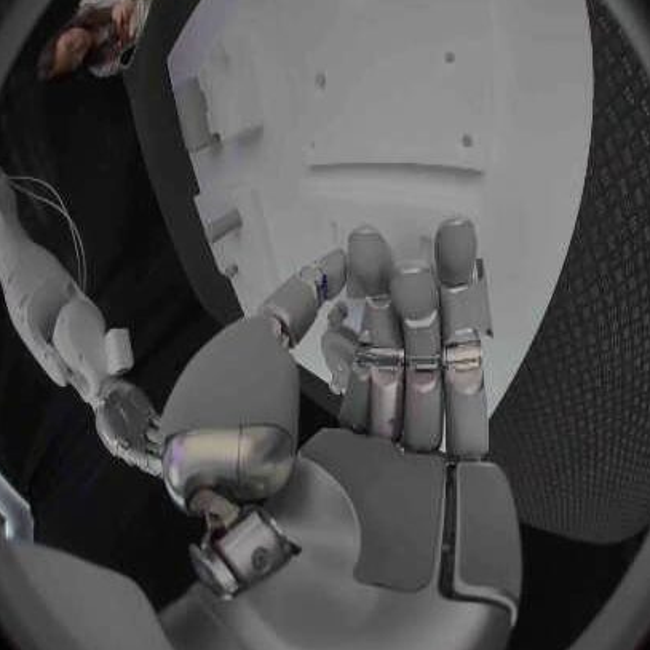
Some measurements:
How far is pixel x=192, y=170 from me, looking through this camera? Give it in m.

0.245

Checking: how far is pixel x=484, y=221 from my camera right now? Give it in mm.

89

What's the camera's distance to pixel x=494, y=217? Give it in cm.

8.5

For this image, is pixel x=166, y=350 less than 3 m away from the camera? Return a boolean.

True

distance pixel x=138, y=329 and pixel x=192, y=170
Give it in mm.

1328

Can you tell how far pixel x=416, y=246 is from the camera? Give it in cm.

11.3

